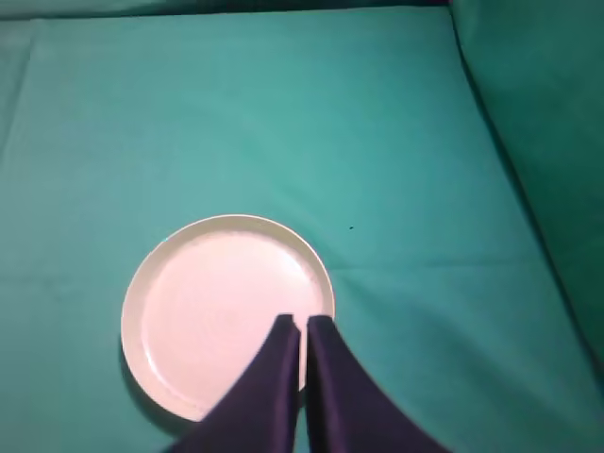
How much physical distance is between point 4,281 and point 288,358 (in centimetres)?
45.4

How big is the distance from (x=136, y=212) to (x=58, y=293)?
0.340 feet

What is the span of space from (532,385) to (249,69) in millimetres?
440

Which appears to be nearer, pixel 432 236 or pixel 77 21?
pixel 432 236

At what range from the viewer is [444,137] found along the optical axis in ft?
1.673

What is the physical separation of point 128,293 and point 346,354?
0.375 meters

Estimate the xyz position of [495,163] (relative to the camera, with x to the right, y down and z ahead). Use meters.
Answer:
(0.204, -0.049, 0.495)

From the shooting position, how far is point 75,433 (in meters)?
0.386

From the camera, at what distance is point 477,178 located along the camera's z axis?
1.601 ft

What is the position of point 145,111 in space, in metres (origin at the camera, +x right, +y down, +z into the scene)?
(-0.181, -0.112, 0.532)

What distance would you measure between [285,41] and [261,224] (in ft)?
0.816

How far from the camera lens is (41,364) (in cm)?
41.0

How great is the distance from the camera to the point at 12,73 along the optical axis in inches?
21.95

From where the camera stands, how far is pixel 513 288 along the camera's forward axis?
1.441 feet

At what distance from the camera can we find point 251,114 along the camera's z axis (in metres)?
0.528

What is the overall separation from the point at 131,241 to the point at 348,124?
0.861ft

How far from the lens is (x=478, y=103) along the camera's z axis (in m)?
0.528

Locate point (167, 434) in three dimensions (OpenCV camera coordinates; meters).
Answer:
(-0.114, 0.188, 0.389)

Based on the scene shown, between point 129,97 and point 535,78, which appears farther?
point 129,97

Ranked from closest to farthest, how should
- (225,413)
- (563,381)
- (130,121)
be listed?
1. (225,413)
2. (563,381)
3. (130,121)

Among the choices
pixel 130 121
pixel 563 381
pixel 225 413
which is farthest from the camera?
pixel 130 121

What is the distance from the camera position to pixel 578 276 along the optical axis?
0.407 metres
